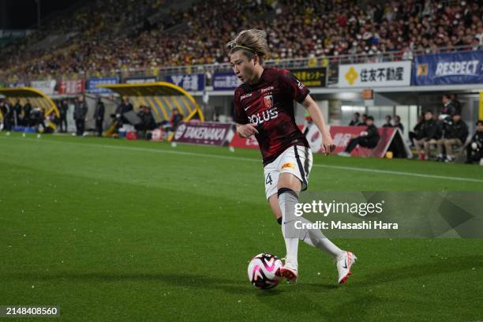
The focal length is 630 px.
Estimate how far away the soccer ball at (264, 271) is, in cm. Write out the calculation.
Endpoints: (264, 252), (264, 289)
True size ≈ 31.0 cm
Apparent size = 289 - 252 = 37 px
Depth = focal length · true size / apparent size = 630 · 31.0 / 37 = 527.8 cm
